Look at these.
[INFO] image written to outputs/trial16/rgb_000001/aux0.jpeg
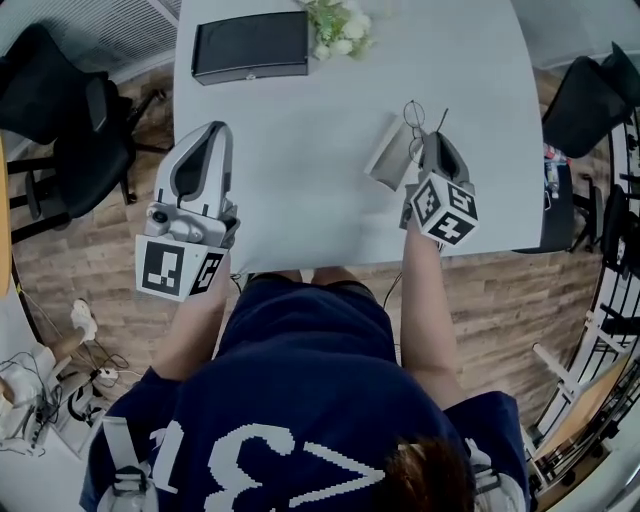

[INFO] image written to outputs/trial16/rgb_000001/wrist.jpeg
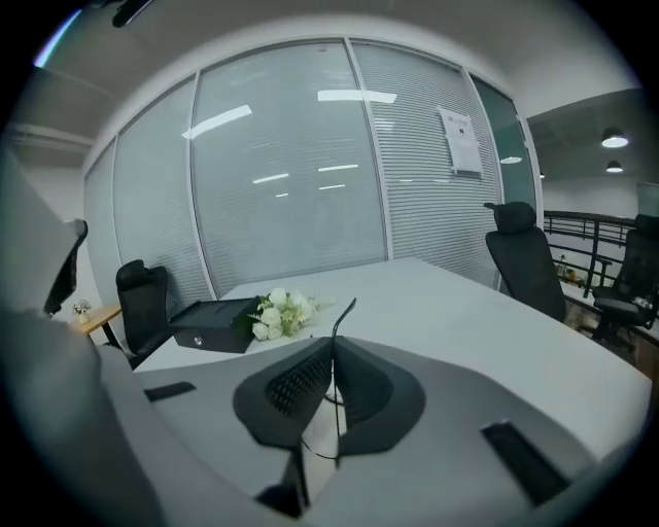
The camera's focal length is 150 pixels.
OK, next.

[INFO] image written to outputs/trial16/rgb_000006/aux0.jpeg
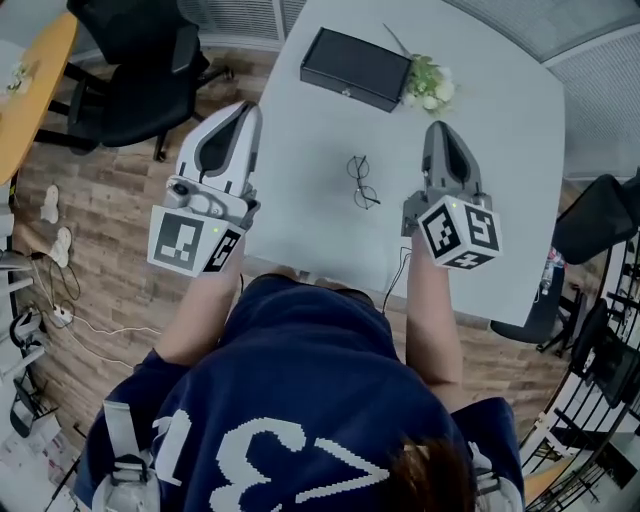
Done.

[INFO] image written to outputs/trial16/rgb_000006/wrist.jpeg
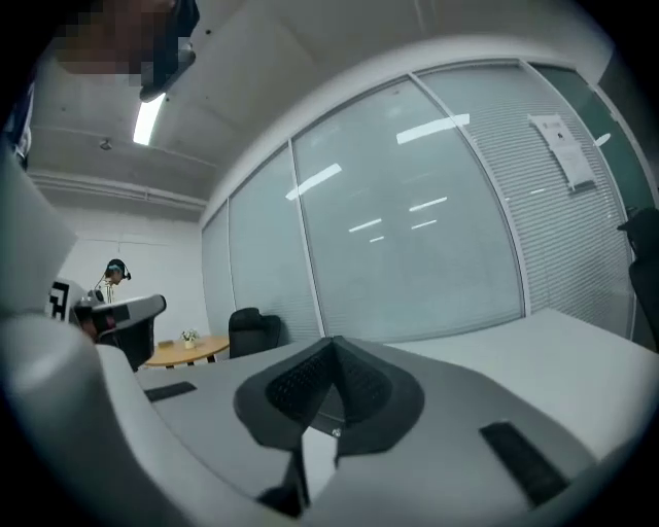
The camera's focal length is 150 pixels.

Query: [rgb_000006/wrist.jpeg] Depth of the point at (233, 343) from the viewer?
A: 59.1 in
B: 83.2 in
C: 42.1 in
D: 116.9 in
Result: C
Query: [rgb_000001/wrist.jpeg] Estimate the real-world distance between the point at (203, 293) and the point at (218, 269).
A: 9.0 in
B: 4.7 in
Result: A
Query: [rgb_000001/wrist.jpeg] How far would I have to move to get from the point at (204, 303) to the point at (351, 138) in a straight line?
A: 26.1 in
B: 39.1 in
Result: B
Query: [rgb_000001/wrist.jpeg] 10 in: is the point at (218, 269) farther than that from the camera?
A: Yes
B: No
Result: A
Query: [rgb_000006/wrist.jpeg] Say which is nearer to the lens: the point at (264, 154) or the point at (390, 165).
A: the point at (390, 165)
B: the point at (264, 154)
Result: A
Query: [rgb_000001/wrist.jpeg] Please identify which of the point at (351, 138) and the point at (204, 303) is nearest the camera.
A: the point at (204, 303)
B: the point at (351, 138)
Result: A
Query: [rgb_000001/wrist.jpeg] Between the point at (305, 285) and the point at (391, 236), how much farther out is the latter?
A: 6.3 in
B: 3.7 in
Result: A
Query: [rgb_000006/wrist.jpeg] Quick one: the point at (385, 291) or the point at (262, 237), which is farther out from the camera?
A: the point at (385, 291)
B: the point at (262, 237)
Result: B
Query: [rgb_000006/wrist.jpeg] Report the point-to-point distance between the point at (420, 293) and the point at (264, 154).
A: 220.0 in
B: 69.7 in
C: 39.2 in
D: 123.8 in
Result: B
